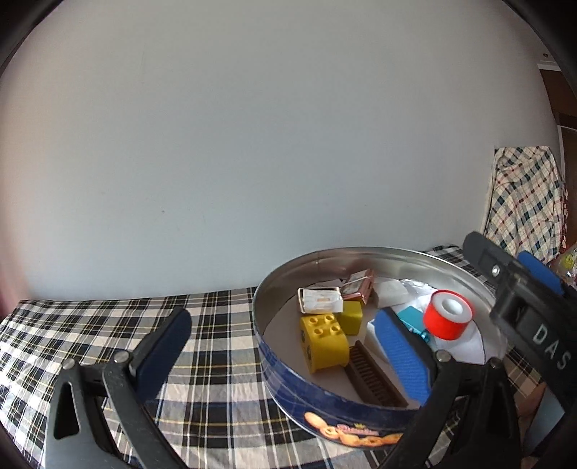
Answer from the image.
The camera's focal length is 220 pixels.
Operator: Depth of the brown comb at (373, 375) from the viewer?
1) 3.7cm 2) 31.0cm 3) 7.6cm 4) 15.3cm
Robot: 4
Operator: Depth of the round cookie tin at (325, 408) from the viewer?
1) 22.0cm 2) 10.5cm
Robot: 2
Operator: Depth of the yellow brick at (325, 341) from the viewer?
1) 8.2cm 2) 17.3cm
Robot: 2
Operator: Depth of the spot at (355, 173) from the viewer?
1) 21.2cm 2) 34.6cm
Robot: 2
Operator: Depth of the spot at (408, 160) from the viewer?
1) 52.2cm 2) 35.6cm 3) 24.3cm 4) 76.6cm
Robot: 2
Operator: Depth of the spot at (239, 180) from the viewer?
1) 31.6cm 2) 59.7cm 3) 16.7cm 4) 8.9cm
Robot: 1
